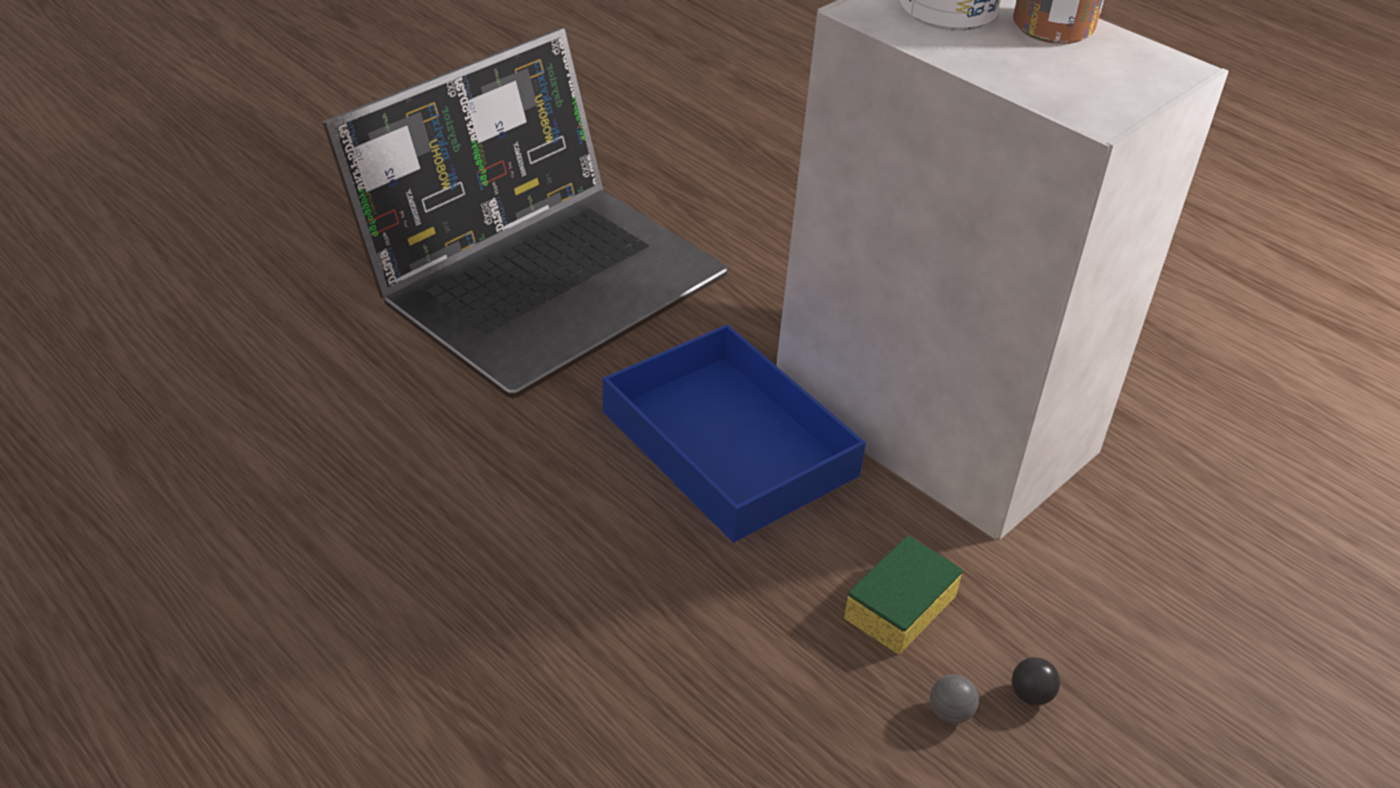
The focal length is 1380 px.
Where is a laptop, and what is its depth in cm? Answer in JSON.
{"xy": [505, 218], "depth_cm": 172.2}
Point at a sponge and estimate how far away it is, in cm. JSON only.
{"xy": [902, 594], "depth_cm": 128.4}
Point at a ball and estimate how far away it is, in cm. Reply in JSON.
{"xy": [1035, 681], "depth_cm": 121.8}
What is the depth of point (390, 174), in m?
1.596
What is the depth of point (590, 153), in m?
1.795
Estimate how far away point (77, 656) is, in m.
1.231
